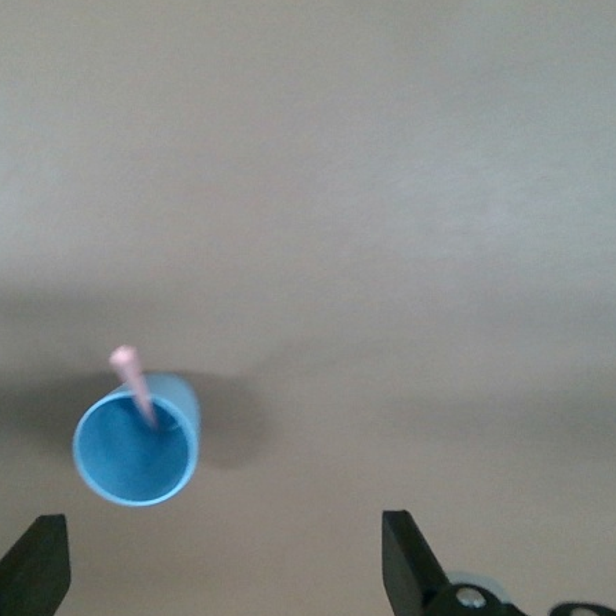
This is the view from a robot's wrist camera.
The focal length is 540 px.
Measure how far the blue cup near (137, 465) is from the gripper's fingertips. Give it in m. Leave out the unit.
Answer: 0.259
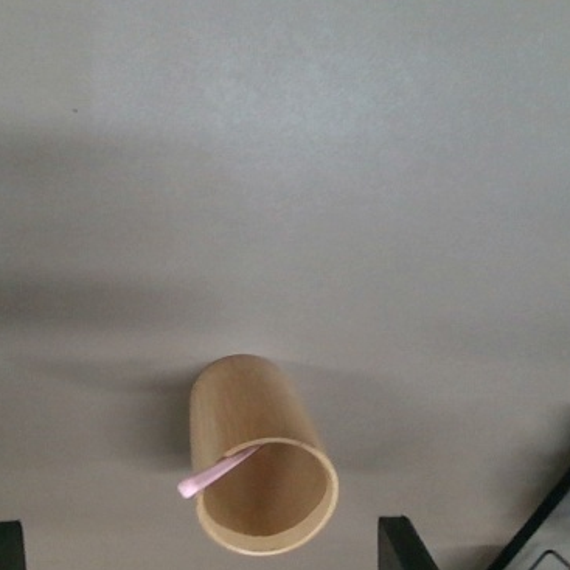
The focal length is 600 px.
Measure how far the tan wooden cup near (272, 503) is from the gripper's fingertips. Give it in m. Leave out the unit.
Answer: 0.242
